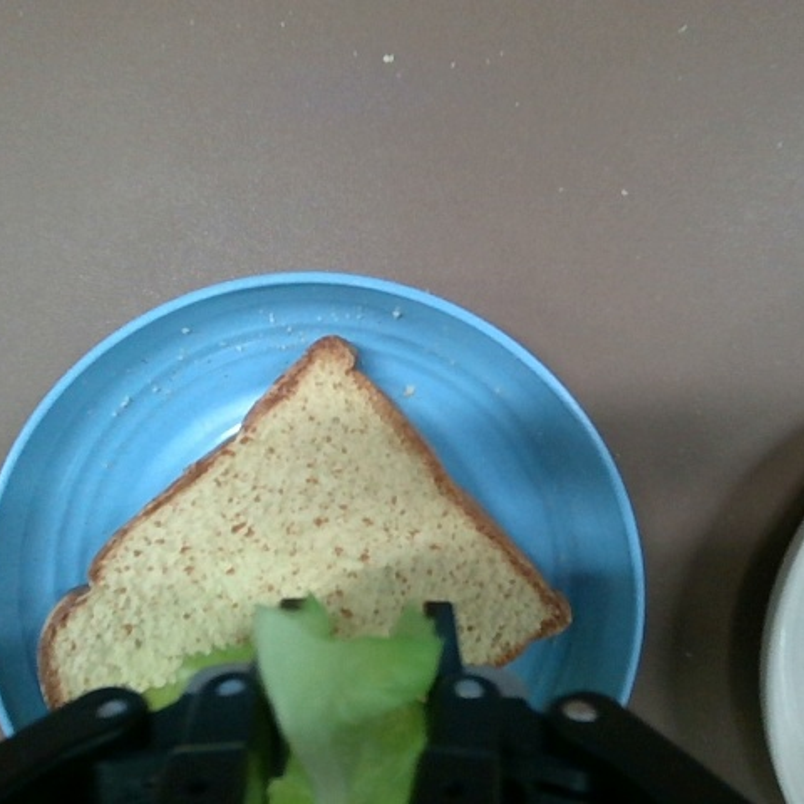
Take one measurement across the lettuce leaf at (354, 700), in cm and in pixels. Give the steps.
Physical size ≈ 2.9 cm
Opposite edges: (268, 700), (426, 700)
Size in pixels = 426 - 268 = 158 px
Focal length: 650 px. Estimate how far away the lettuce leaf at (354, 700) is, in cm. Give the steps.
Distance from the camera = focal length × physical size / size in pixels = 650 × 2.9 / 158 = 11.9 cm
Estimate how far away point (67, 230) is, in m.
0.21
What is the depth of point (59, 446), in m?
0.20
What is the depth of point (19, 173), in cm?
20.9
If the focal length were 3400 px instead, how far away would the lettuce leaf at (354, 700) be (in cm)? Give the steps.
Distance from the camera = focal length × physical size / size in pixels = 3400 × 2.9 / 158 = 62.4 cm
